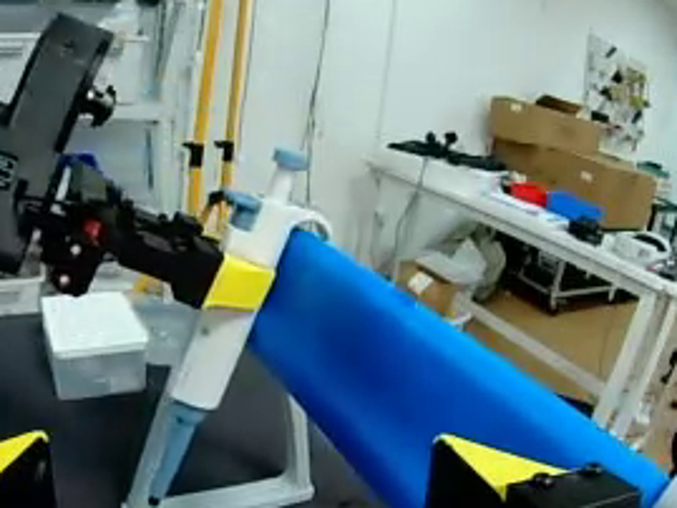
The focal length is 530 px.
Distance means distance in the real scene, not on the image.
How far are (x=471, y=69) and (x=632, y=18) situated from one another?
2.303 metres

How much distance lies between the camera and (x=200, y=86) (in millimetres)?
1634

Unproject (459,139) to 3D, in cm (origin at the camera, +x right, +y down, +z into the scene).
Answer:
(76.6, -70.4, 320.9)

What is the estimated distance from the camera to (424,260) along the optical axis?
9.481ft

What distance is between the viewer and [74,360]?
0.484m

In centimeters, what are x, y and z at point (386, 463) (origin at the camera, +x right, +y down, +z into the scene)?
(2.0, 7.7, 18.6)

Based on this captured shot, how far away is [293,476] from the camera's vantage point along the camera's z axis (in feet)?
1.414

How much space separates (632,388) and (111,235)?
1.743 m

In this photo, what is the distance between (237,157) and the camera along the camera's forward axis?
8.049 ft

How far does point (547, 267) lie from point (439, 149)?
1289 mm

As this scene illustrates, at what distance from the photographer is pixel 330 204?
2848mm

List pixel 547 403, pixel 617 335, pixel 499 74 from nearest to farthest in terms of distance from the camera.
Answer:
pixel 547 403
pixel 617 335
pixel 499 74

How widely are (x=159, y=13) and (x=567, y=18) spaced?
2988 mm

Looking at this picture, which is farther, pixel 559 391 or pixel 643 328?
pixel 559 391

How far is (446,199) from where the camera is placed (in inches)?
84.35

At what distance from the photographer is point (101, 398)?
0.511 metres

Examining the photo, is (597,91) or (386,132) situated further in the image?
(597,91)

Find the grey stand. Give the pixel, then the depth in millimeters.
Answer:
[222, 479], 444 millimeters
